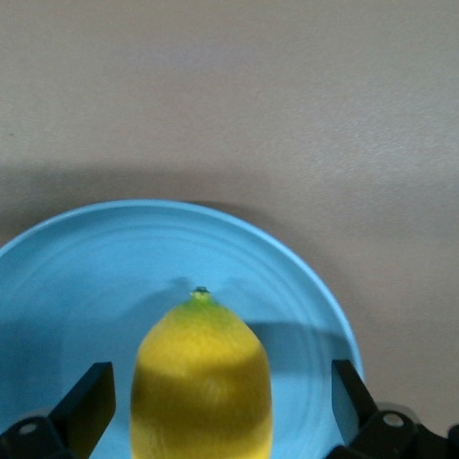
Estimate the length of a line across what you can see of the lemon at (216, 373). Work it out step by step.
Physical size ≈ 5.3 cm
Edge pixels: (134, 373), (269, 373)
Apparent size = 269 - 134 = 135 px
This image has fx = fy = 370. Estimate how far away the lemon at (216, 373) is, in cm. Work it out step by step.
Depth = focal length * physical size / apparent size = 370 * 5.3 / 135 = 14.5 cm
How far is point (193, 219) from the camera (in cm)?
16.0
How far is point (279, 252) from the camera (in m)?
0.16
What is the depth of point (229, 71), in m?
0.17
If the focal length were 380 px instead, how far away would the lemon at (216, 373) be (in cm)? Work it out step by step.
Depth = focal length * physical size / apparent size = 380 * 5.3 / 135 = 14.9 cm
